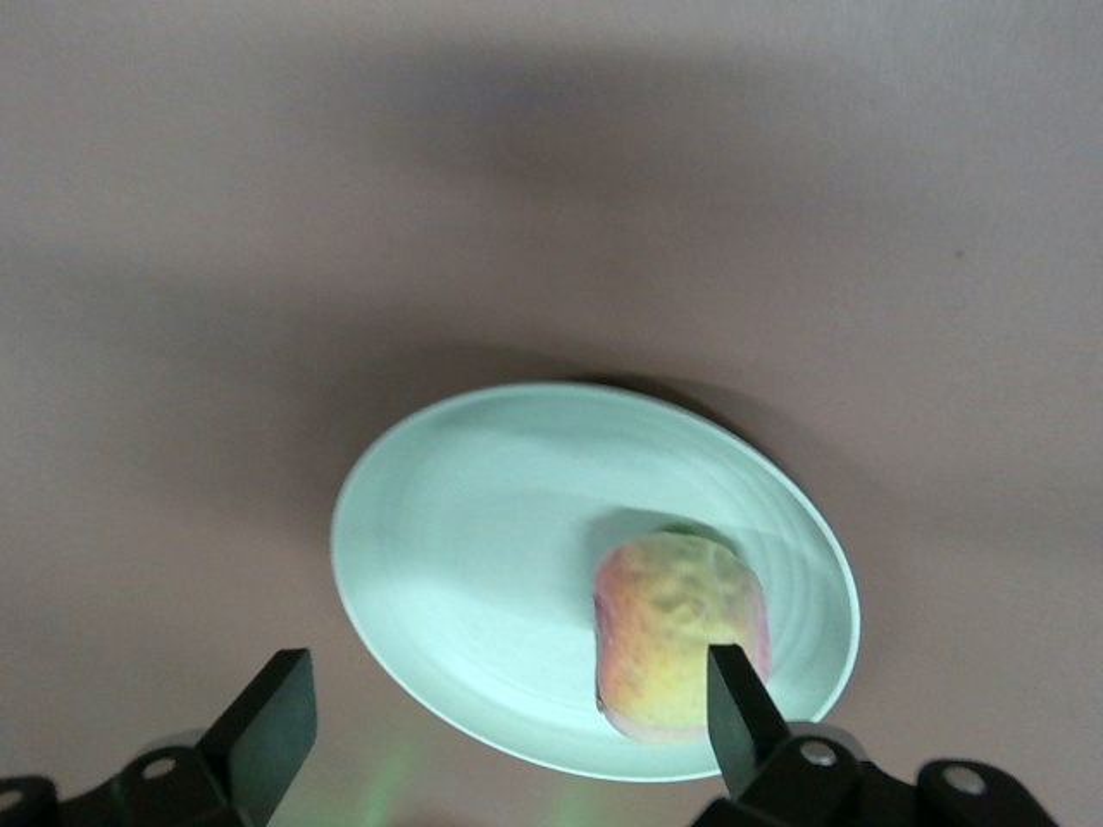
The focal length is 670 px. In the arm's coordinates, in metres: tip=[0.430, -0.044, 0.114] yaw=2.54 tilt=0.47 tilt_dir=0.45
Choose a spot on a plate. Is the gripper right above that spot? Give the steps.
Plate: at (479, 512)
Spot straight below the gripper: (594, 431)
Gap right in the image: about -0.050 m
Gap up in the image: about -0.048 m
Image right, in the arm's axes = (cos(yaw), sin(yaw)) = (cos(2.54), sin(2.54)) = (-0.824, 0.566)
Image up, in the arm's axes = (-sin(yaw), cos(yaw)) = (-0.566, -0.824)
Move = gap right * image right + gap up * image up = -0.050 * (-0.824, 0.566) + (-0.048) * (-0.566, -0.824) = (0.068, 0.011) m
Goal = tip + move = (0.430, -0.044) + (0.068, 0.011) = (0.498, -0.033) m
Distance to move = sqrt(0.068^2 + 0.011^2) = 0.069 m
Lined up (within 0.02 m)? 0.069 >= 0.02, so no
